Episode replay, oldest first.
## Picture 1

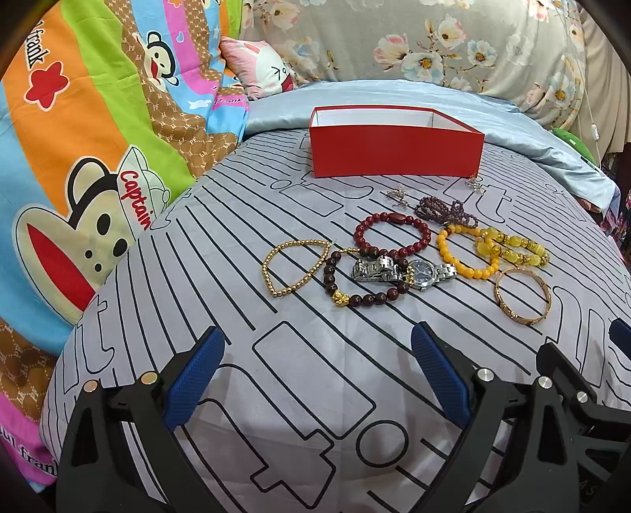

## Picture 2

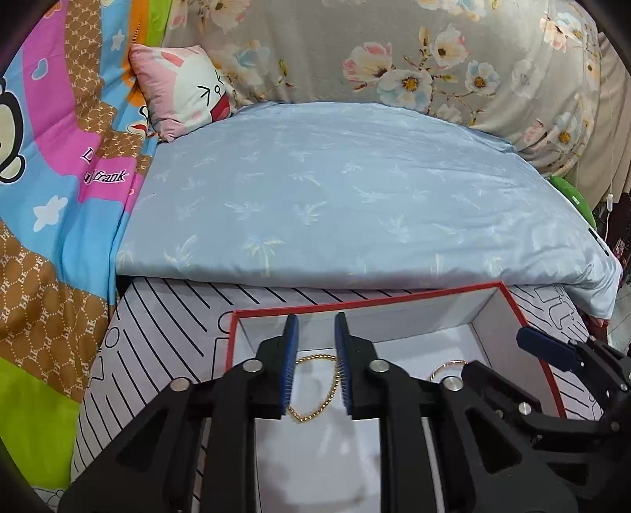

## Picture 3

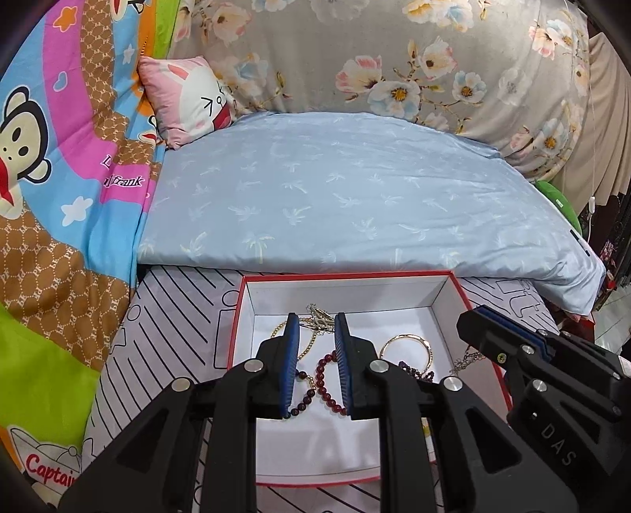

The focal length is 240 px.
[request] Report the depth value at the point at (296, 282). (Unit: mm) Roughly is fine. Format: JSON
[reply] {"answer_mm": 235}
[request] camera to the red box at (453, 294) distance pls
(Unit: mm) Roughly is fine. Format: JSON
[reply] {"answer_mm": 239}
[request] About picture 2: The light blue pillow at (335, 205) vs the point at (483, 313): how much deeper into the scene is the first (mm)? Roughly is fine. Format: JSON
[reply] {"answer_mm": 99}
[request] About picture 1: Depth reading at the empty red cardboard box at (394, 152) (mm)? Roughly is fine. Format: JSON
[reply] {"answer_mm": 263}
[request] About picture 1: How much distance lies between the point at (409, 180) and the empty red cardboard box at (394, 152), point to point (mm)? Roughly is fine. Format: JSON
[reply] {"answer_mm": 38}
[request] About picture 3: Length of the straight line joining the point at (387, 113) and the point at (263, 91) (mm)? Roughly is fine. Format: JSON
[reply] {"answer_mm": 518}
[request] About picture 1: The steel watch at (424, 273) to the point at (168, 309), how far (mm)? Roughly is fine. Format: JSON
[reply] {"answer_mm": 193}
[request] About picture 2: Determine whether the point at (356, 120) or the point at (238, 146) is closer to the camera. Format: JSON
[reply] {"answer": "point at (238, 146)"}
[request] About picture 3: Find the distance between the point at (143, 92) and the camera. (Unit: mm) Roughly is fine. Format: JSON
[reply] {"answer_mm": 474}
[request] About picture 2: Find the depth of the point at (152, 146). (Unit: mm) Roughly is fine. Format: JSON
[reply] {"answer_mm": 449}
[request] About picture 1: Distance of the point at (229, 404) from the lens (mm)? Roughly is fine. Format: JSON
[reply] {"answer_mm": 109}
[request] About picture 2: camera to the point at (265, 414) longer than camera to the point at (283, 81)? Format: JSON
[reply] {"answer": false}
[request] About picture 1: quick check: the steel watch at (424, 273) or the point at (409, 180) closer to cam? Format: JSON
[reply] {"answer": "steel watch at (424, 273)"}
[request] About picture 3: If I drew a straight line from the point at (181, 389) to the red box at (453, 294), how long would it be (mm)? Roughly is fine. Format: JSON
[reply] {"answer_mm": 267}
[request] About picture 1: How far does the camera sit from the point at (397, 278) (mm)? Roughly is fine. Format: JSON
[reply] {"answer_mm": 158}
